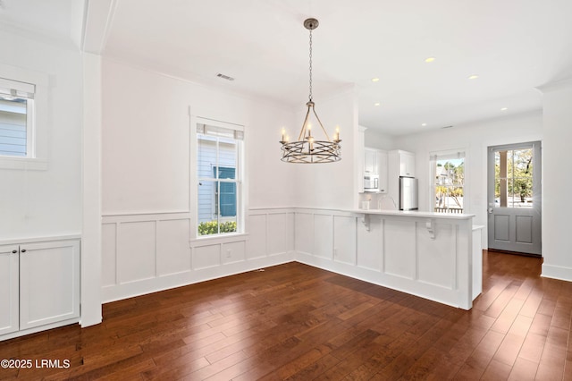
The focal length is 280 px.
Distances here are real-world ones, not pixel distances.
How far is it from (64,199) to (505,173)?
314 inches

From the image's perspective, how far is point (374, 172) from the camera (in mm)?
6961

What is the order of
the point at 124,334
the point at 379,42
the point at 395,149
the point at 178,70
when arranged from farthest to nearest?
the point at 395,149 > the point at 178,70 > the point at 379,42 > the point at 124,334

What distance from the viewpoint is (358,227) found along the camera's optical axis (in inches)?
171

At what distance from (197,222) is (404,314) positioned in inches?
118

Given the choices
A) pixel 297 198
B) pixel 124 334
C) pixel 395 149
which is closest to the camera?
pixel 124 334

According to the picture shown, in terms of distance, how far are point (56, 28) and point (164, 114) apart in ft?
4.46

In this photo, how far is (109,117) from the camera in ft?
11.2

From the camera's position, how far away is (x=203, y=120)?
4.22m

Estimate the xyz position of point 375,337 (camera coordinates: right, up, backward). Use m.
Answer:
(0.84, -1.37, -2.57)

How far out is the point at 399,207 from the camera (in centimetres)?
713

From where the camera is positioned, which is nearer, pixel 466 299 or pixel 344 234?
pixel 466 299

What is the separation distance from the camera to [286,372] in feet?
6.79

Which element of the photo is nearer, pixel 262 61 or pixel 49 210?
pixel 49 210

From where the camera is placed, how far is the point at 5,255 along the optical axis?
2529mm

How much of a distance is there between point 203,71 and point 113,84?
3.69 feet

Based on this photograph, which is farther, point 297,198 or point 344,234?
point 297,198

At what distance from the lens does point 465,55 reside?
3.37 meters

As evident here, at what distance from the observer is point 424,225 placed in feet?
11.7

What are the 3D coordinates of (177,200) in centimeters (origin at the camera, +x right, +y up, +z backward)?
(-156, -15, -396)

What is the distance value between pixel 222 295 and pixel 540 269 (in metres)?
5.33

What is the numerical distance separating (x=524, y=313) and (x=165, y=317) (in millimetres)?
3924

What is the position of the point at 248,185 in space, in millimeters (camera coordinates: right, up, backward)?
(-637, 84, -4746)
